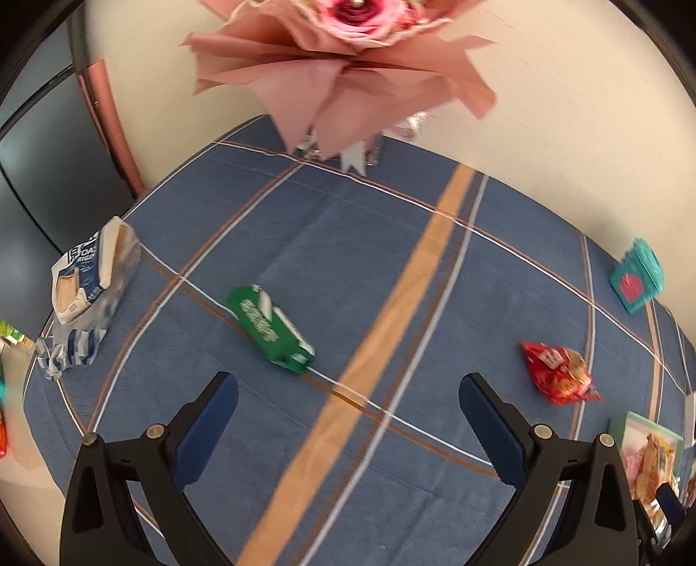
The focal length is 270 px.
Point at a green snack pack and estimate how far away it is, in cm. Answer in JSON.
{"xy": [270, 328], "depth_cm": 17.5}
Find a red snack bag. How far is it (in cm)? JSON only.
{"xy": [559, 372], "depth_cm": 16.2}
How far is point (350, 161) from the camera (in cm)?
29.0
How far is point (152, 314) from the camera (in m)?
0.219
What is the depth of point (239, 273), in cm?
24.4
